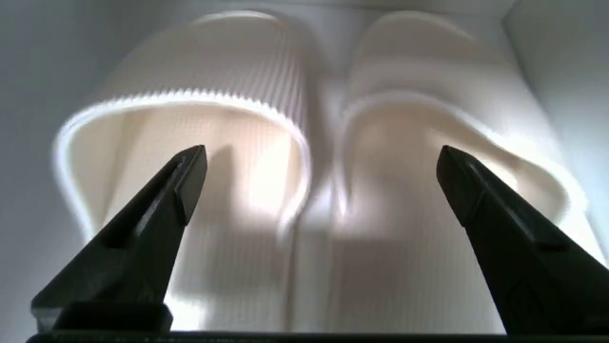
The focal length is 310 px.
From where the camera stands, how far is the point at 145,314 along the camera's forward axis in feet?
0.196
